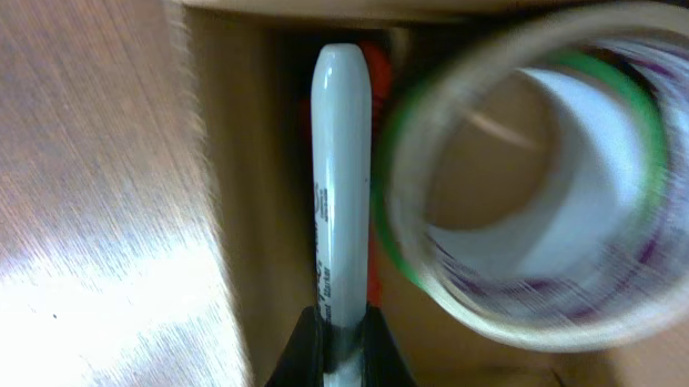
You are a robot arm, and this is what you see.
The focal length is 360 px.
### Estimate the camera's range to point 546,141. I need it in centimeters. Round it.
Approx. 16cm.

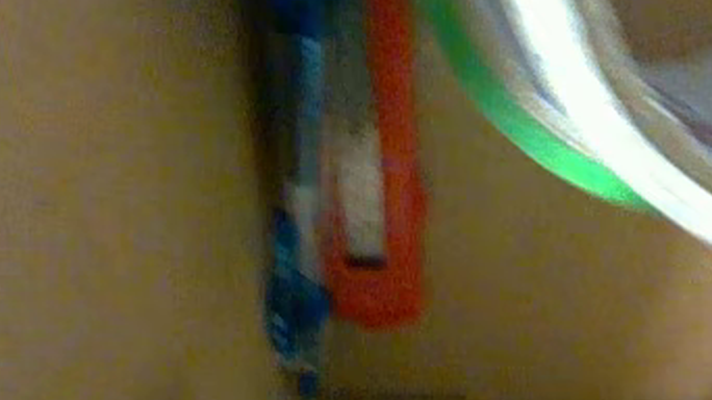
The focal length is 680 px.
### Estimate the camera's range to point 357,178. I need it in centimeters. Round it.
Approx. 14cm.

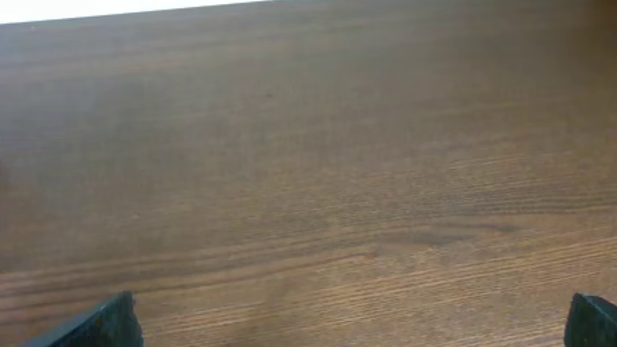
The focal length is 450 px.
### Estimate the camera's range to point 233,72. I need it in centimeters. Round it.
Approx. 46cm.

